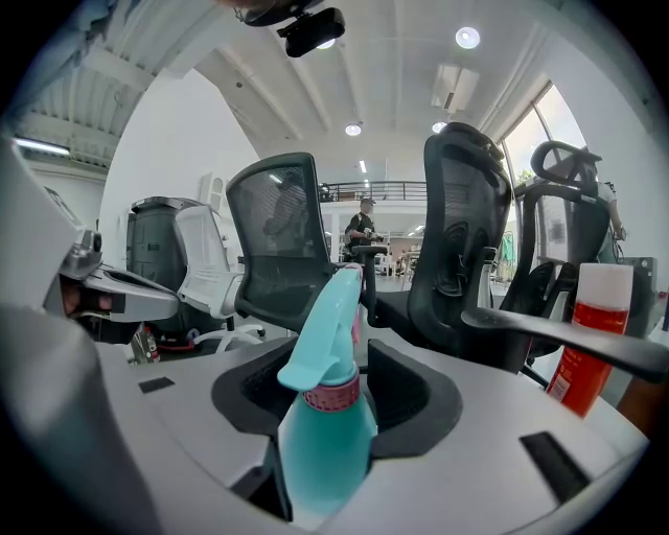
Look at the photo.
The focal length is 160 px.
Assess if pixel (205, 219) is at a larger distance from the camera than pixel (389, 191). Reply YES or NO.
NO
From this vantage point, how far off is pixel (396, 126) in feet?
14.7
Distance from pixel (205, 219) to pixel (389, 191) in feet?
19.1
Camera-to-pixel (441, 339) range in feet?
1.3
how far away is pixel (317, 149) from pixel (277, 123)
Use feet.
6.4
